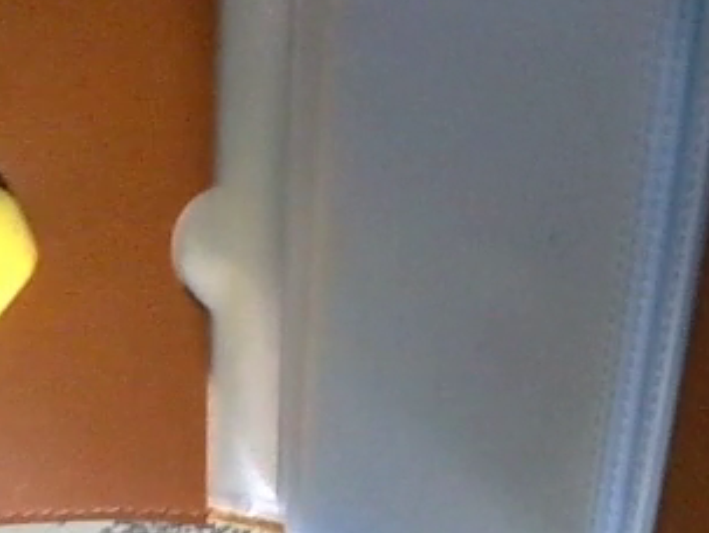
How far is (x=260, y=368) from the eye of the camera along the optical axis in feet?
0.514

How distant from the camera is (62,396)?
0.157 m

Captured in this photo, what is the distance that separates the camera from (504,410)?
117 mm

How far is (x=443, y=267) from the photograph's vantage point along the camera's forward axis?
12.3cm

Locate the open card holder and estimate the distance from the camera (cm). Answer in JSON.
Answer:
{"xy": [43, 204], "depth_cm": 15.2}

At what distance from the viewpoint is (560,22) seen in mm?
106

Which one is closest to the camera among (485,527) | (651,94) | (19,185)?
(651,94)

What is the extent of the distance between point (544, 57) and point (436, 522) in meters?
0.065

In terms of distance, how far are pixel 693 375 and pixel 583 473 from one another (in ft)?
0.062

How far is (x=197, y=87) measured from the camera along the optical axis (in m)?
0.153

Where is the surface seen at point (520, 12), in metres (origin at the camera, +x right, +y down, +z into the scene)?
(0.020, -0.031, 0.111)

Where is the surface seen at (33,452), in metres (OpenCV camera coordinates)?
(-0.055, 0.032, 0.157)

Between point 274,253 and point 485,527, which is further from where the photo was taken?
point 274,253

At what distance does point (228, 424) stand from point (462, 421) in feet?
0.178

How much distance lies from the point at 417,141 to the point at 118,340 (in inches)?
2.60

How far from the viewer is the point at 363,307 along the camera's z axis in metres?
0.135

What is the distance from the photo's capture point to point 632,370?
0.103 metres

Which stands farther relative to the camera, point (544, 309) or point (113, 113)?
point (113, 113)
